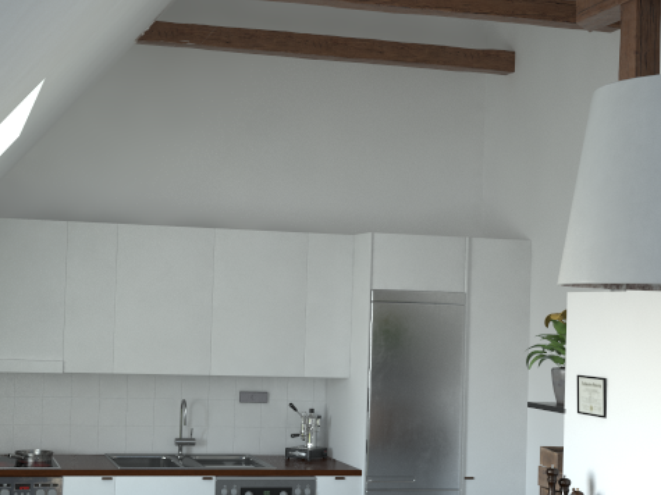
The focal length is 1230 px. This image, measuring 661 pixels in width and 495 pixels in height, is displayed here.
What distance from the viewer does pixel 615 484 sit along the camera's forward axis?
559 centimetres

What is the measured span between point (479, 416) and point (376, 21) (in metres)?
2.75

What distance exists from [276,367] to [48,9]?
17.3 ft

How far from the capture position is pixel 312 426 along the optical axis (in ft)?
26.2

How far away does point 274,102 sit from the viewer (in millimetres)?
8201

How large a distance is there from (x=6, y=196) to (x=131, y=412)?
158 centimetres

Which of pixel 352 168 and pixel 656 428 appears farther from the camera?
pixel 352 168

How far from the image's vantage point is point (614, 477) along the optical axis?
560 centimetres

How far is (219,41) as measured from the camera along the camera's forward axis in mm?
7652

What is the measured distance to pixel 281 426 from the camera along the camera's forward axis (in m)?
8.12

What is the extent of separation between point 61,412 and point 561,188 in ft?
11.1

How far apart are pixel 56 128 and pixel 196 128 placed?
910mm

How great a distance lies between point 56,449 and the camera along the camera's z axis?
7.67 metres

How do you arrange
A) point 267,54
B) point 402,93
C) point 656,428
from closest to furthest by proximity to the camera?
point 656,428 → point 267,54 → point 402,93

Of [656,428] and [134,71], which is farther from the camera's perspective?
[134,71]

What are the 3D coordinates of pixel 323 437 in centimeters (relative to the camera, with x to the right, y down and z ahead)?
(-5, 126, 820)

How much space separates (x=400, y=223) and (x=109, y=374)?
221 centimetres

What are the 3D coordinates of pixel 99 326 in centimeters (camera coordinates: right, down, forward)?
(-139, 47, 733)

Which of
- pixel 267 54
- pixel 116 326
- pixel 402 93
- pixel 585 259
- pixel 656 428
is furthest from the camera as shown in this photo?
pixel 402 93

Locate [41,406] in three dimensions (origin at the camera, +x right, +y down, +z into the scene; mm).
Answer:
(-1821, 1003, 7649)

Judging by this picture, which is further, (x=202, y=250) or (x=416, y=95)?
(x=416, y=95)

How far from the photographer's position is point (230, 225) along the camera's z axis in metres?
8.07

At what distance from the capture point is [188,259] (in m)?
7.51
